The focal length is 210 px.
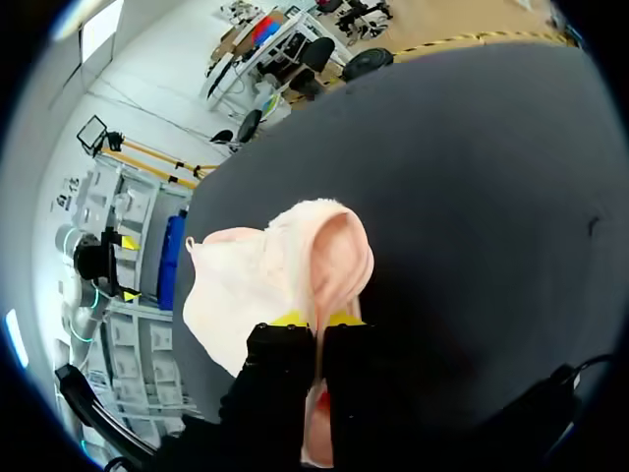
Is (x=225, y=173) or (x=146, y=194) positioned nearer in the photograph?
(x=225, y=173)

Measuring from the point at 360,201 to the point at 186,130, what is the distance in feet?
8.33

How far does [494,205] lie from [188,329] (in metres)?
0.62

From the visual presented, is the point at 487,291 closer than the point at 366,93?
Yes

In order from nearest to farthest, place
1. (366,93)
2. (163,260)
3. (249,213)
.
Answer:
(366,93) < (249,213) < (163,260)

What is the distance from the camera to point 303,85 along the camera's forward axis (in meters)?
1.51

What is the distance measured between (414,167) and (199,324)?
0.33 meters

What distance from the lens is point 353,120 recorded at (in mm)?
191

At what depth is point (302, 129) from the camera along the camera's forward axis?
0.25 metres

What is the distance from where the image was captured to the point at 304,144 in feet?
0.78

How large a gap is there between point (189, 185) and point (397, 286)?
1.81m

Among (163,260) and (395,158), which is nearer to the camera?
(395,158)

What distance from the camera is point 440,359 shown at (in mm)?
94

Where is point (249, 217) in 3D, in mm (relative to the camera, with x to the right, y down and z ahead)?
(-101, -22, 288)

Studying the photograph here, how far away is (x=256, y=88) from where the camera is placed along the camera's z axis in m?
2.27

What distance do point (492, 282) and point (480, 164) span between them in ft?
0.25

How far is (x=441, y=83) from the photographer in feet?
0.41

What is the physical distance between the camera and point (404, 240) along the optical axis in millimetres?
132

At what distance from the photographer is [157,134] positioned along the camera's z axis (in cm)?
154.9

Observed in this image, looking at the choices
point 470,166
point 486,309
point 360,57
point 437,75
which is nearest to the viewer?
point 486,309

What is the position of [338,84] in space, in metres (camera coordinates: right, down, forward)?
(0.177, -1.343, 1.519)

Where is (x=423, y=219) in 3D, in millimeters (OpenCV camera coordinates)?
(69, -9, 126)

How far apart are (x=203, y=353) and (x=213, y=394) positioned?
0.09m
